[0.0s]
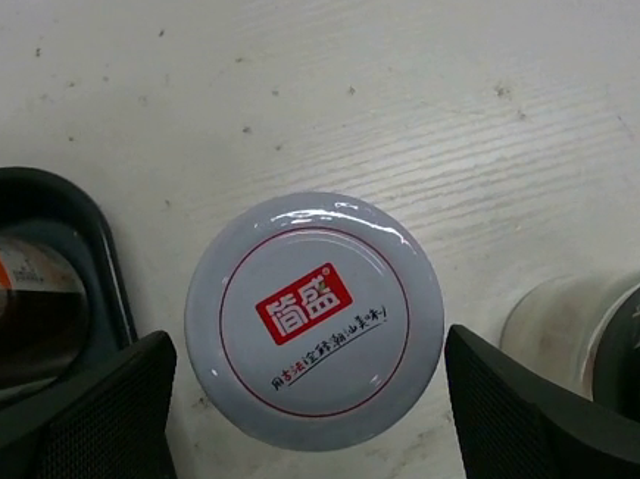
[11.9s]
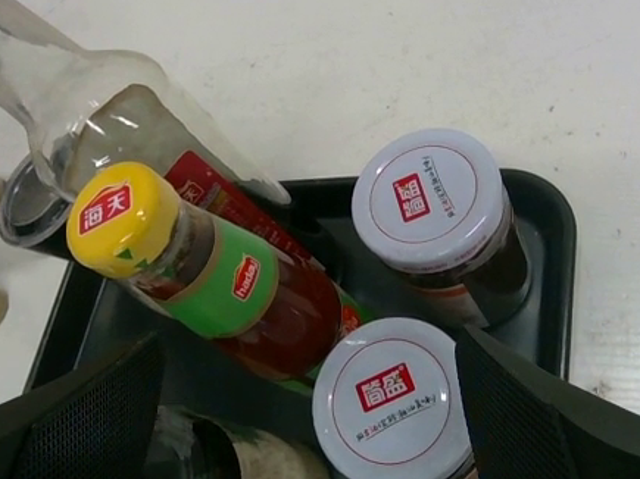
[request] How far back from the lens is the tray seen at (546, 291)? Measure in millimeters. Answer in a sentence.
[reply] From the look of it, the tray seen at (546, 291) is 285 mm from the camera.
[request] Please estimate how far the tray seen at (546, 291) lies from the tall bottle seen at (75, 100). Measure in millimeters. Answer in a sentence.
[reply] The tray seen at (546, 291) and the tall bottle seen at (75, 100) are 226 mm apart.
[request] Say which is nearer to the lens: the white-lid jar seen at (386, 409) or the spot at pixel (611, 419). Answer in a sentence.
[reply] Of the two, the white-lid jar seen at (386, 409) and the spot at pixel (611, 419), the one nearest the camera is the spot at pixel (611, 419).
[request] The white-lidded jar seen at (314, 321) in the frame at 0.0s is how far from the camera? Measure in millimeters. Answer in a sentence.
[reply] Measured from the camera, the white-lidded jar seen at (314, 321) in the frame at 0.0s is 134 mm away.
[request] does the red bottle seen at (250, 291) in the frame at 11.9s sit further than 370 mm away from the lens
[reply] no
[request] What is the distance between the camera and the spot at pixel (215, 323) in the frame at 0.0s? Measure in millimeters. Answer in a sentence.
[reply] The spot at pixel (215, 323) in the frame at 0.0s appears at a camera distance of 137 mm.
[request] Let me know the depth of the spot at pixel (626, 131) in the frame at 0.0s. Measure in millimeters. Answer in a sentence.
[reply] From the look of it, the spot at pixel (626, 131) in the frame at 0.0s is 233 mm from the camera.
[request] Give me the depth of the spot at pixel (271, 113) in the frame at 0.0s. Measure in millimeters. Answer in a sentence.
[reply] Looking through the camera, the spot at pixel (271, 113) in the frame at 0.0s is about 240 mm away.
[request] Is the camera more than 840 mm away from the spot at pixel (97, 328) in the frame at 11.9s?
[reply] no
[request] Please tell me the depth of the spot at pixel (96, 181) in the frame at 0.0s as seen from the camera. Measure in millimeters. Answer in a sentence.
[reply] The spot at pixel (96, 181) in the frame at 0.0s sits 239 mm from the camera.
